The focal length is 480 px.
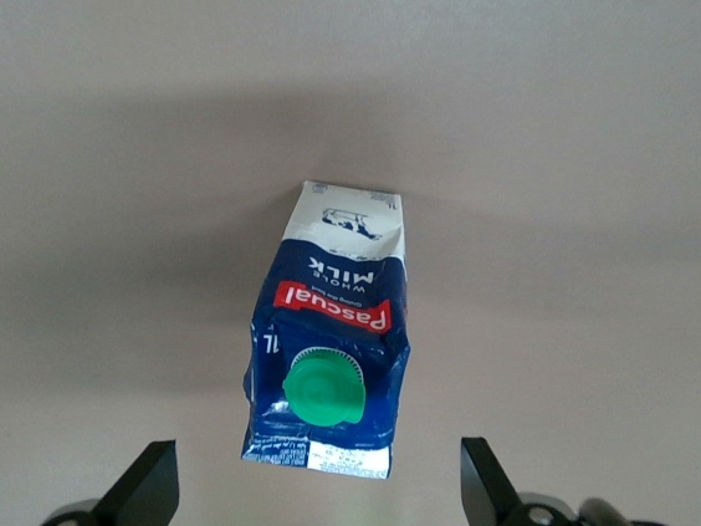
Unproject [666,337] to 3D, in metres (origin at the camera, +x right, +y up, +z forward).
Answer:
(0.278, -0.066, 0.418)

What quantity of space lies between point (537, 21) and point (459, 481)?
1.398ft

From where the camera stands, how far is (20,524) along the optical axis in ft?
1.760

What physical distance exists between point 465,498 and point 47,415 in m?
0.476

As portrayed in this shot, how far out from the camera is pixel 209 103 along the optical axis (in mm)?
346

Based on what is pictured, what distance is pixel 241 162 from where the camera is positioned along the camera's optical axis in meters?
0.363

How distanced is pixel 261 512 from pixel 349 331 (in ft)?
1.340

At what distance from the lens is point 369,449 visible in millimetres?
208

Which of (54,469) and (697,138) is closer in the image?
(697,138)

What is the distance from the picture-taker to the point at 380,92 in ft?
1.118

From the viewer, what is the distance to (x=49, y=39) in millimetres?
331

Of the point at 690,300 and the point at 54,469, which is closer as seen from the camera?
the point at 690,300

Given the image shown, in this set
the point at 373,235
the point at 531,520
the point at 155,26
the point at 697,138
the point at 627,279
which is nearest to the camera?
the point at 531,520

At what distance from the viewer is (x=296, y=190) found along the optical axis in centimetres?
37.2

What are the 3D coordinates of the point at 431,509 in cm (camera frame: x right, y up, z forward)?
(8.8, -26.6, 51.2)

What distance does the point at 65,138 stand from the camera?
14.10 inches

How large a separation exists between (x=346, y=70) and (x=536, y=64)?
0.131 m

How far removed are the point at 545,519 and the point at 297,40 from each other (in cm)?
31.4

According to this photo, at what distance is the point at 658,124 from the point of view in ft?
1.132

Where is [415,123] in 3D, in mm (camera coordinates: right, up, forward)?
(47, 101, 349)

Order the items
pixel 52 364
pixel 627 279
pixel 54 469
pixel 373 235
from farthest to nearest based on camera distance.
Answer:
pixel 54 469
pixel 52 364
pixel 627 279
pixel 373 235

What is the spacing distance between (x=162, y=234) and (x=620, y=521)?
36.5 cm
